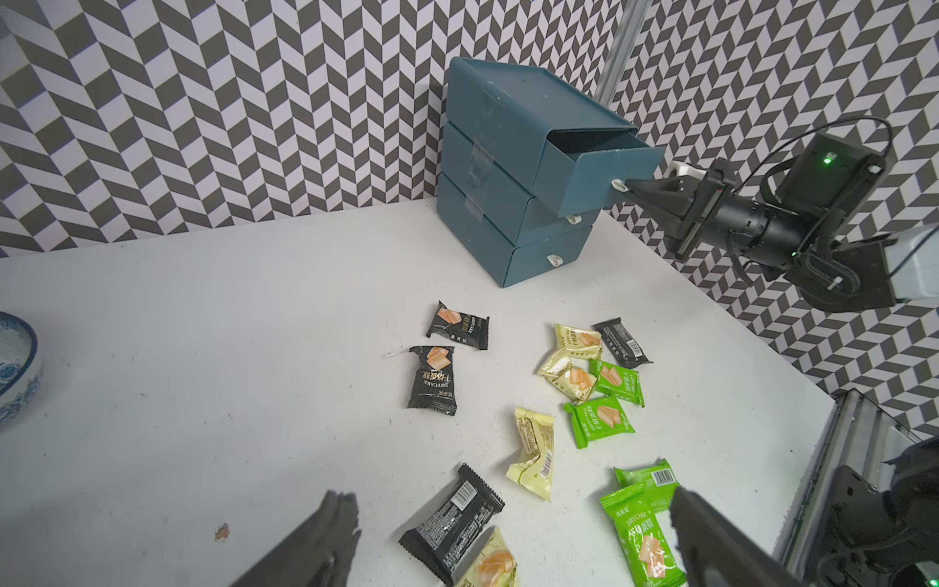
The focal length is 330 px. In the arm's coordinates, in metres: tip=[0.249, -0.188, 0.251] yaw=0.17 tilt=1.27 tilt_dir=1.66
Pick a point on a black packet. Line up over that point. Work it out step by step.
Black packet: pixel (451, 524)
Spot straight below the gripper: below the picture
Offset right in the picture ≈ 0.019 m
Offset up in the picture ≈ 0.051 m
Picture right, in the arm's axes = (cos(yaw), sin(yaw)) = (cos(0.17), sin(0.17)) = (0.986, 0.169)
Picture up, in the arm's axes = (-sin(yaw), cos(yaw)) = (-0.169, 0.986)
Move = offset right × picture right + offset up × picture up = 0.019 × (0.986, 0.169) + 0.051 × (-0.169, 0.986) = (0.010, 0.053) m
New position = tip + move = (0.249, -0.188) + (0.010, 0.053) = (0.259, -0.135) m
Distance to move = √(0.010² + 0.053²) = 0.054 m
Lined up before moving (within 0.02 m)? 0.054 ≥ 0.02, so no
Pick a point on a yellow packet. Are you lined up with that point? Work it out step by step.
Yellow packet: pixel (490, 561)
Spot straight below the gripper: below the picture
Offset right in the picture ≈ 0.057 m
Offset up in the picture ≈ 0.028 m
Picture right, in the arm's axes = (cos(yaw), sin(yaw)) = (cos(0.17), sin(0.17)) = (0.986, 0.169)
Picture up, in the arm's axes = (-sin(yaw), cos(yaw)) = (-0.169, 0.986)
Move = offset right × picture right + offset up × picture up = 0.057 × (0.986, 0.169) + 0.028 × (-0.169, 0.986) = (0.051, 0.037) m
New position = tip + move = (0.249, -0.188) + (0.051, 0.037) = (0.300, -0.151) m
Distance to move = √(0.051² + 0.037²) = 0.063 m
Lined up (within 0.02 m)? 0.063 ≥ 0.02, so no
